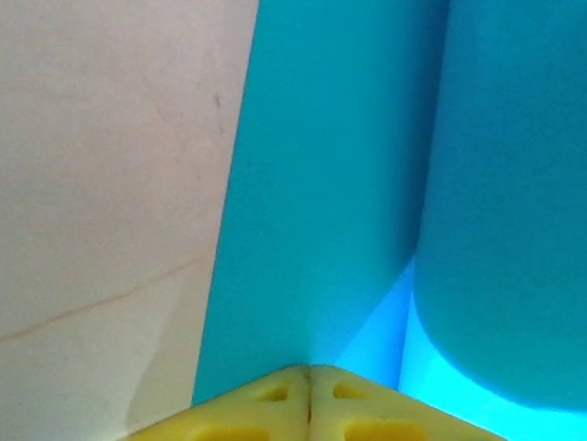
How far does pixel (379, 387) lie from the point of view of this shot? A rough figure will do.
81 millimetres.
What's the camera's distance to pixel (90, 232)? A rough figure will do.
54 millimetres.
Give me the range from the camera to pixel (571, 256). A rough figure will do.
71 millimetres.
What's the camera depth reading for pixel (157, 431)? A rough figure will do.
70 millimetres.
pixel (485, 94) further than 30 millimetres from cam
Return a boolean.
True
